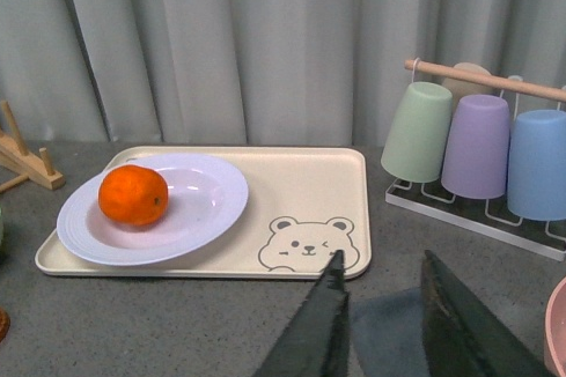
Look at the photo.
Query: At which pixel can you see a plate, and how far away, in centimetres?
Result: <197, 211>, 61 cm
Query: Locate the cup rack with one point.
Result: <517, 86>
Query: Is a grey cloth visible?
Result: yes
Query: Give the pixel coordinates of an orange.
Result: <133, 196>
